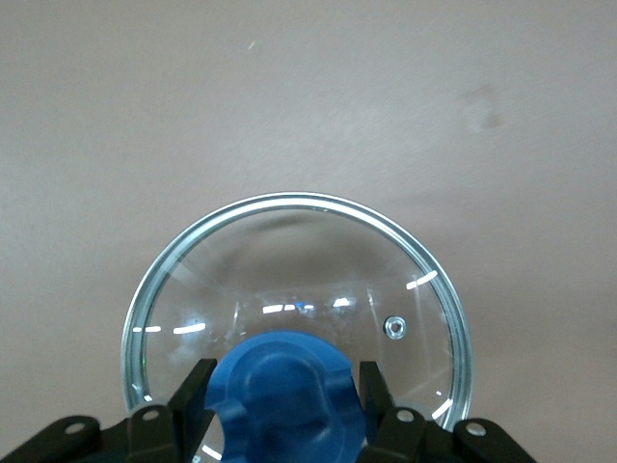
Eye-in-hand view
For the log: distance between point x=491, y=167 and the lid at pixel x=290, y=260? Answer in inches.
Around 5.9 in, point to point.
Okay, point x=382, y=189 versus point x=428, y=265: which one's closer to the camera?
Point x=428, y=265 sits closer.
does the lid at pixel x=290, y=260 sit further than 4 in away from the lens
Yep.
Please report the distance between the lens and point x=532, y=233. Answer in inches.
10.2 in from the camera.
How far does point x=566, y=281 sit from point x=486, y=388? Answer in inches.
roughly 3.7 in
Camera-to-point x=486, y=388 range? Answer in inches.
About 10.6 in from the camera.
Tell me the distance from the camera to point x=491, y=167. Answer in inches.
About 10.0 in.
What depth would a depth sensor at the camera report for point x=144, y=432? Answer in inches.
4.0 in, roughly.
